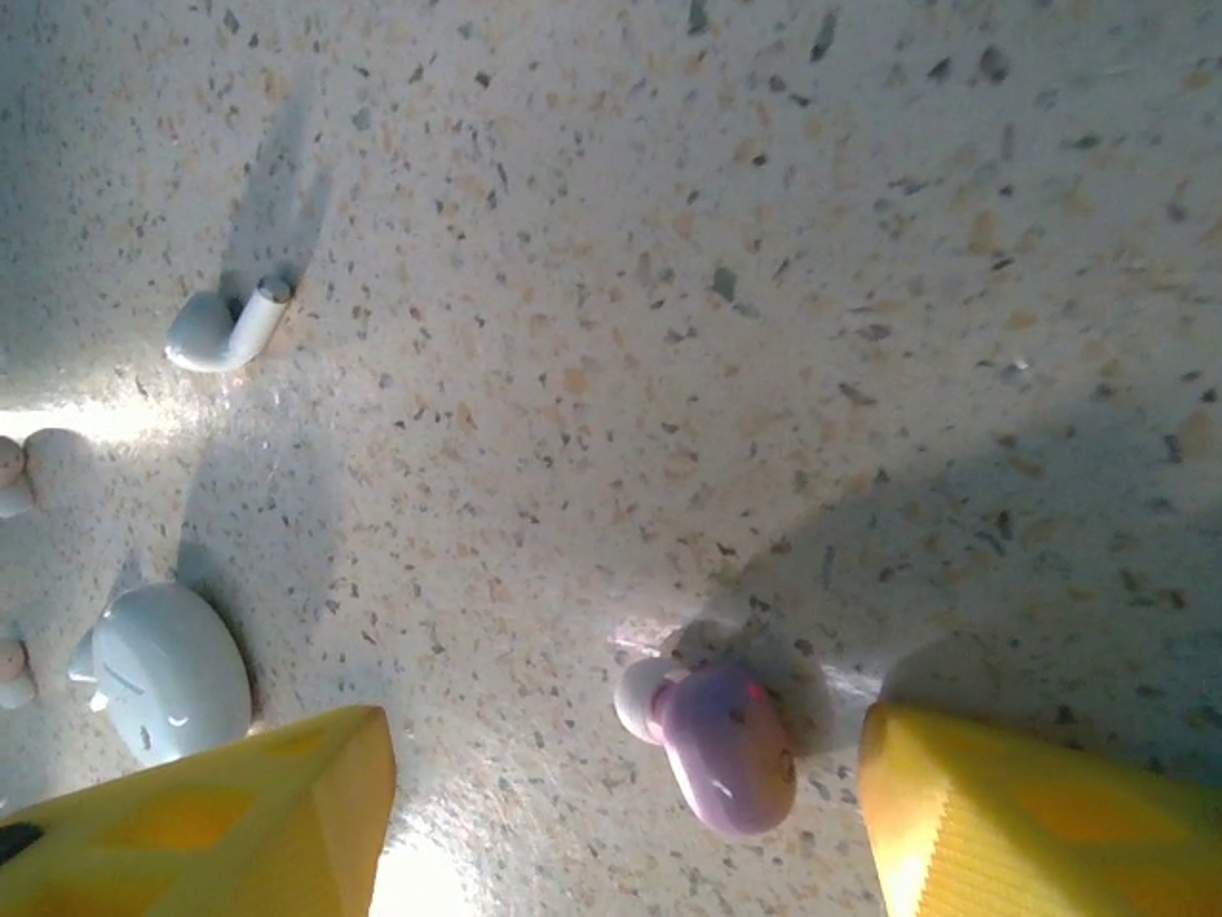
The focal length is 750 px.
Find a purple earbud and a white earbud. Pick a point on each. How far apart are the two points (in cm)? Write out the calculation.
Purple earbud: at (715, 721), depth ≈ 9.3 cm
White earbud: at (205, 342), depth ≈ 14.7 cm
Gap in the image plane ≈ 10.9 cm
Depth gap = 14.7 - 9.3 = 5.4 cm
Straight-line distance = √(gap in the image plane² + depth gap²) = √(10.9² + 5.4²) = 12.2 cm
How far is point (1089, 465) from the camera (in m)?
0.07
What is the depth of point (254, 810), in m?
0.07
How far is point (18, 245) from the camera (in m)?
0.21
